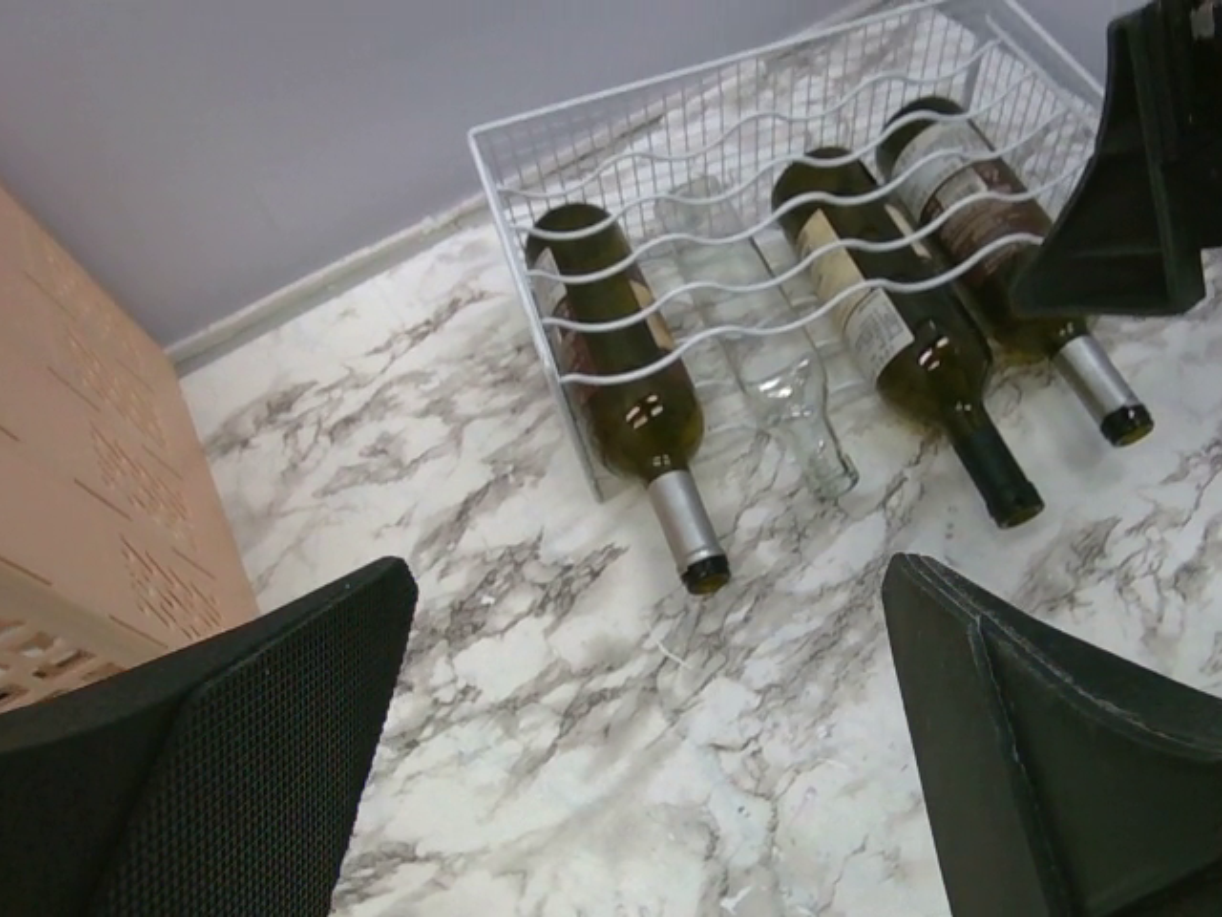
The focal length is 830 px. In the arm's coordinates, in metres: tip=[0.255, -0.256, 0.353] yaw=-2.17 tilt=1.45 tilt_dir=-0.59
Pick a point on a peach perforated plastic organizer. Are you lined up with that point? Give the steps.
Peach perforated plastic organizer: at (52, 545)
Spot straight below the gripper: (709, 857)
Gap right in the picture ≈ -0.258 m
Gap up in the picture ≈ 0.091 m
Picture right, in the arm's axes = (cos(yaw), sin(yaw)) = (cos(-2.17), sin(-2.17)) = (-0.564, -0.826)
Picture up, in the arm's axes = (-sin(yaw), cos(yaw)) = (0.826, -0.564)
Move = gap right · picture right + gap up · picture up = -0.258 · (-0.564, -0.826) + 0.091 · (0.826, -0.564) = (0.221, 0.162) m
Goal = tip + move = (0.255, -0.256) + (0.221, 0.162) = (0.476, -0.094) m
Length of the move = √(0.221² + 0.162²) = 0.274 m
Lined up (within 0.02 m)? 0.274 ≥ 0.02, so no
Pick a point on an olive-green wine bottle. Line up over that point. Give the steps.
Olive-green wine bottle: at (919, 344)
Spot straight below the gripper: (709, 857)
Gap right in the picture ≈ 0.135 m
Gap up in the picture ≈ 0.268 m
Picture right, in the arm's axes = (cos(yaw), sin(yaw)) = (cos(-2.17), sin(-2.17)) = (-0.564, -0.826)
Picture up, in the arm's axes = (-sin(yaw), cos(yaw)) = (0.826, -0.564)
Move = gap right · picture right + gap up · picture up = 0.135 · (-0.564, -0.826) + 0.268 · (0.826, -0.564) = (0.145, -0.263) m
Goal = tip + move = (0.255, -0.256) + (0.145, -0.263) = (0.400, -0.519) m
Length of the move = √(0.145² + (-0.263)²) = 0.300 m
Already lined up (within 0.02 m)? 0.300 ≥ 0.02, so no
